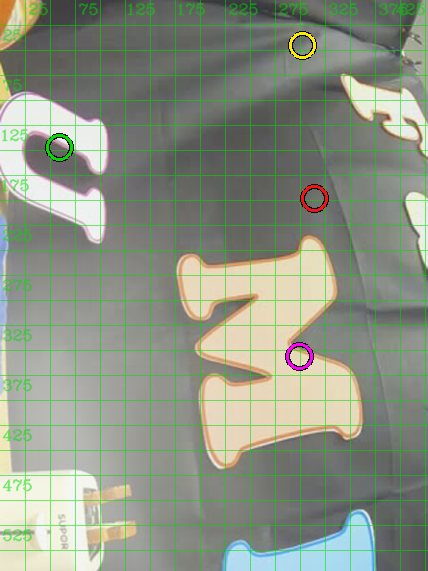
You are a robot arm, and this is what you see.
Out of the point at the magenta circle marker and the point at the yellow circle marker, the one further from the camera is the point at the yellow circle marker.
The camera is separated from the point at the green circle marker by 87.6 centimeters.
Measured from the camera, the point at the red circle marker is 93.5 centimeters away.
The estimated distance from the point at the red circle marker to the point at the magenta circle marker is 36.5 centimeters.
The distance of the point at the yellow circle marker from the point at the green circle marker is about 84.0 centimeters.
